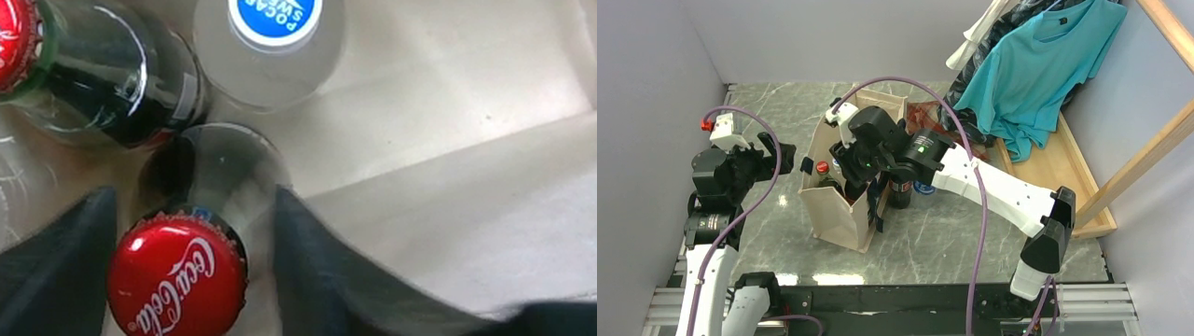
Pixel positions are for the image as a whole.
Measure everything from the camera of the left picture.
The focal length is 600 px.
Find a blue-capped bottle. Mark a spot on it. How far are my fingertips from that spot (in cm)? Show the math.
Where the fingertips would meet: at (191, 199), depth ≈ 14.9 cm
Blue-capped bottle: at (273, 6), depth ≈ 18.6 cm
Ahead = object depth - fingertip depth = 18.6 - 14.9 = 3.7 cm
Right of the fingertips ≈ 2.4 cm
Down from the fingertips ≈ -5.5 cm
Distance = √(ahead² + right² + down²) = √(3.7² + 2.4² + (-5.5)²) = 7.0 cm
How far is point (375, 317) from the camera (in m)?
0.071
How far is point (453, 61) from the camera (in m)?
0.385
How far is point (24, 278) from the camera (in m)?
0.088
